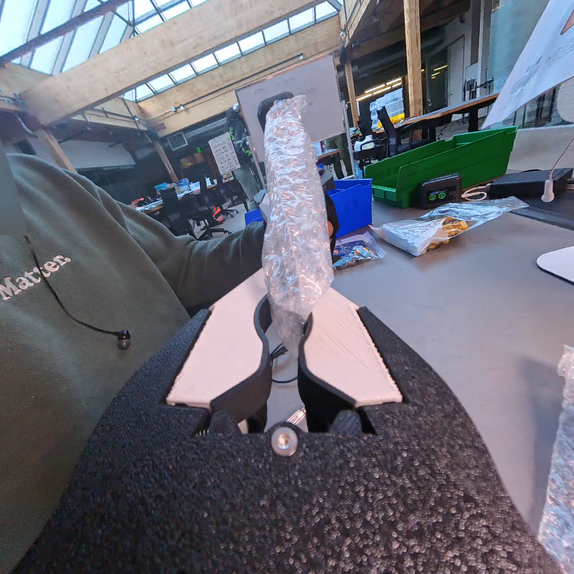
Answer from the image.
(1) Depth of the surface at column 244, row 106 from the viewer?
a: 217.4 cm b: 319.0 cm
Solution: a
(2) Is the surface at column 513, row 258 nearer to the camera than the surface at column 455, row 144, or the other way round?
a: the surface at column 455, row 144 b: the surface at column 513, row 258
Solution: b
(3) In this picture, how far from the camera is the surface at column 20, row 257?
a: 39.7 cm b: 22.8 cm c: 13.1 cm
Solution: b
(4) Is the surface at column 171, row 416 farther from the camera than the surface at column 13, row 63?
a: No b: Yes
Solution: a
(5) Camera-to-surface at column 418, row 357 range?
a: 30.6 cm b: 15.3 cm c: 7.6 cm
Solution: c
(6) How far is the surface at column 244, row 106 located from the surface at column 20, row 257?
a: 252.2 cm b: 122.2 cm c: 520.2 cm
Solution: a
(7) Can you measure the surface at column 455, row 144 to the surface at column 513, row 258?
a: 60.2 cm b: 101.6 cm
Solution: a
